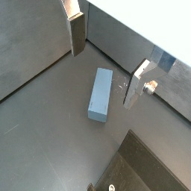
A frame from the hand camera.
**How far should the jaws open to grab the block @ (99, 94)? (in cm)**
about 3.9 centimetres

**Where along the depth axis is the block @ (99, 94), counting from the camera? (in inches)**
about 10.3 inches

